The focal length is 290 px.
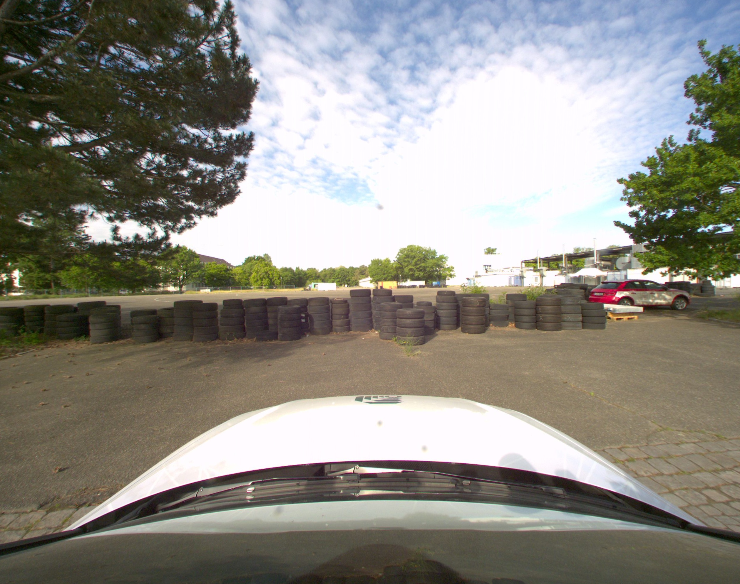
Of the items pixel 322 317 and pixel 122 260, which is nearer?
pixel 322 317

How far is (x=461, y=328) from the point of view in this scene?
834 centimetres

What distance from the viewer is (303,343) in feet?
24.2

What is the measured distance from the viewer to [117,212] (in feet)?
18.4

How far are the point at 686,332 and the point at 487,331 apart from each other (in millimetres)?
5236

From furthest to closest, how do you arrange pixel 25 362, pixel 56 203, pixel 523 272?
pixel 523 272
pixel 25 362
pixel 56 203

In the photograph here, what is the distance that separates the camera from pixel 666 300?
41.6 ft

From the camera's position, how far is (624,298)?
12.7 metres

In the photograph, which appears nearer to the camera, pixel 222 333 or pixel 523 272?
pixel 222 333

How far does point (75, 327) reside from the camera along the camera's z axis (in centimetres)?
902

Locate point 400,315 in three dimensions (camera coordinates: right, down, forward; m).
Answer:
(0.72, 0.55, 6.75)

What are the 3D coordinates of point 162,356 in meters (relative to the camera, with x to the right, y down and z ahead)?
(-4.71, 1.44, 6.59)

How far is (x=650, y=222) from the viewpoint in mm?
10392

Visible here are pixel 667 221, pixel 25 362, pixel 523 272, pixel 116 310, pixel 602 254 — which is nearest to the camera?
pixel 25 362

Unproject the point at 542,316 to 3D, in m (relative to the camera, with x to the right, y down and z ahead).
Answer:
(5.28, 0.73, 8.63)

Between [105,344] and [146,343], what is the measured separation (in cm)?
126

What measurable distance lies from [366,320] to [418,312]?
2556 millimetres

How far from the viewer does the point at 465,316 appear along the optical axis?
325 inches

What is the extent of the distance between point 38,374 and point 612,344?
11674 millimetres

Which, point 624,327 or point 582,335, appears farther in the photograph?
point 624,327

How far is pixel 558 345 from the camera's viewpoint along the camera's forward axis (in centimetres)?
644

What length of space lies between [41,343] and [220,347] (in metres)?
5.69

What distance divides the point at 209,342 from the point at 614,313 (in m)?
13.9
